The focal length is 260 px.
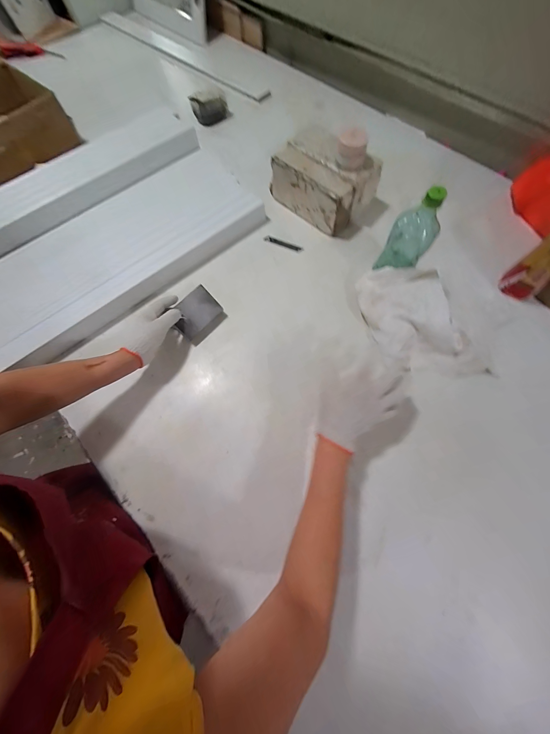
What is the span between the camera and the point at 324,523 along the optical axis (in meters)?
0.35

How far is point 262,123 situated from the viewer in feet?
2.65

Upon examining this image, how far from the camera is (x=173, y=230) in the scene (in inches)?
24.28

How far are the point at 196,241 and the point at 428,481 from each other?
0.67 meters

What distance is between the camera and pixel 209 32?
954 millimetres

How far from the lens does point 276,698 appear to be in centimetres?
20.6

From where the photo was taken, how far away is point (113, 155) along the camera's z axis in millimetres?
640

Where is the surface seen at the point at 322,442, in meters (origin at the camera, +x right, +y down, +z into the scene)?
(0.069, 0.109, 0.380)

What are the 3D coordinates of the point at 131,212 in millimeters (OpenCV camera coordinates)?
(-355, -381, 654)

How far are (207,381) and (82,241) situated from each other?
487 millimetres

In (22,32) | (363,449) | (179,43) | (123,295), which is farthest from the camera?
(22,32)

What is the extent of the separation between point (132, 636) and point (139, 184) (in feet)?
2.83

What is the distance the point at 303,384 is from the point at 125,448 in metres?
0.35

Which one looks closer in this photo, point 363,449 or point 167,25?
point 363,449

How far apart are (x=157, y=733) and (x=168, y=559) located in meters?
0.31

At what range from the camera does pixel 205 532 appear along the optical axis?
0.44m

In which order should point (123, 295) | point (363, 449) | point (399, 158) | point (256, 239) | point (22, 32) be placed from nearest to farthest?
point (363, 449) < point (123, 295) < point (256, 239) < point (399, 158) < point (22, 32)

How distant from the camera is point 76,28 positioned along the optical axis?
105.8 cm

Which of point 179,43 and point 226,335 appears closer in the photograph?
point 226,335

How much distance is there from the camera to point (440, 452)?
1.568ft

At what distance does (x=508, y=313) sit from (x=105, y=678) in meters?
0.79

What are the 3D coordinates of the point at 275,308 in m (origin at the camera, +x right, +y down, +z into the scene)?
(0.002, -0.132, 0.593)
